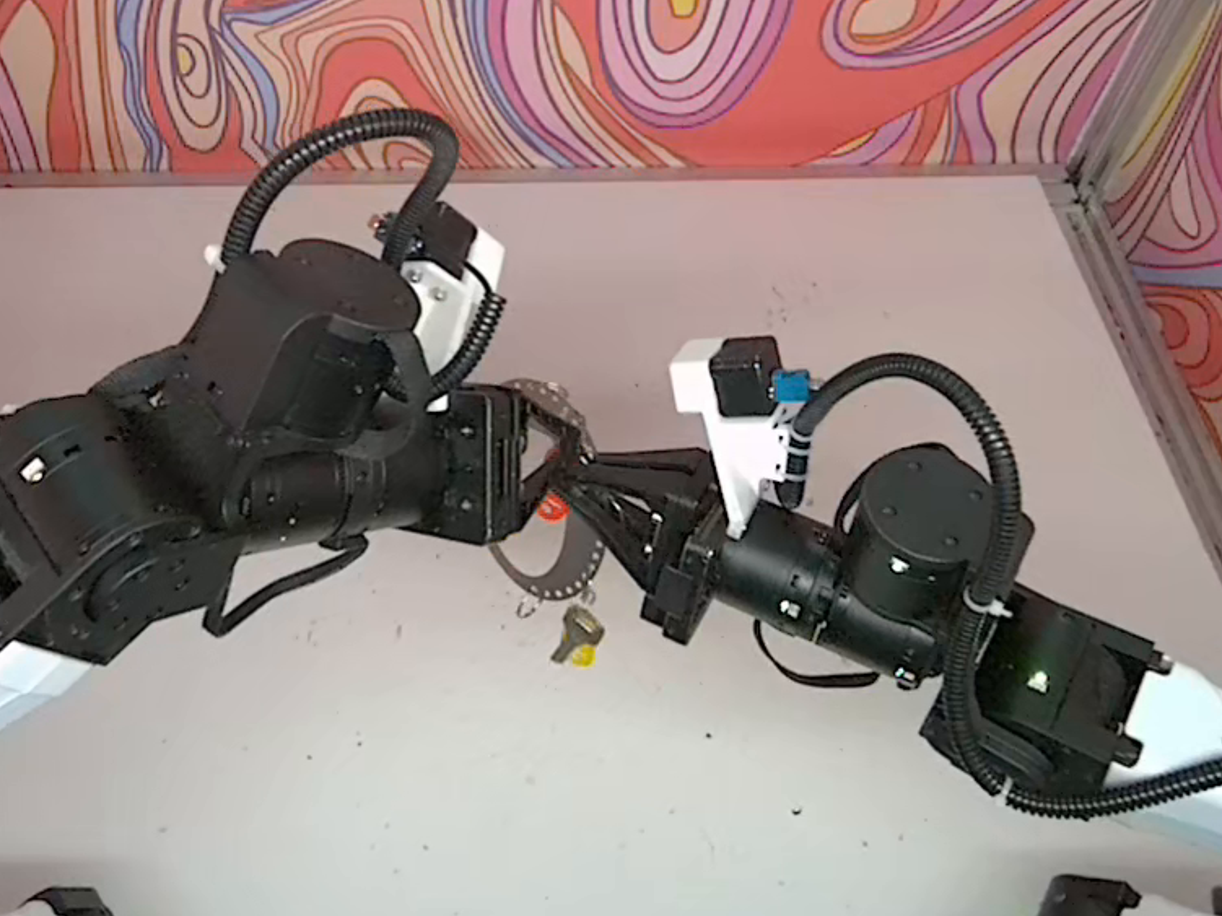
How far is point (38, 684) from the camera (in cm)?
40.2
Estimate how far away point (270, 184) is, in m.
0.410
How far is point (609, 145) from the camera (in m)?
1.268
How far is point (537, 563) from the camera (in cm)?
67.4
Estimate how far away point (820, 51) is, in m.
1.189
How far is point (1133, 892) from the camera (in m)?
0.662
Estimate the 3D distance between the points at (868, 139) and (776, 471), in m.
0.776
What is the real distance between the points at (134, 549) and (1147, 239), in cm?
114.2
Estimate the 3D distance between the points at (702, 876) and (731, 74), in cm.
73.5
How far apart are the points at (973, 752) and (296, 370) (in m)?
0.346
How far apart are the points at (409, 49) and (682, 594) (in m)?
0.731
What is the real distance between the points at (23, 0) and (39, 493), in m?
0.844
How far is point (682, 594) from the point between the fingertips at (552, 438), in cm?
9.9
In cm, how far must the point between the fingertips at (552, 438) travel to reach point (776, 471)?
11.1
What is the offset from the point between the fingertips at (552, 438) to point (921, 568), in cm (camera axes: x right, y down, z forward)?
14.7, 4.1, -10.9
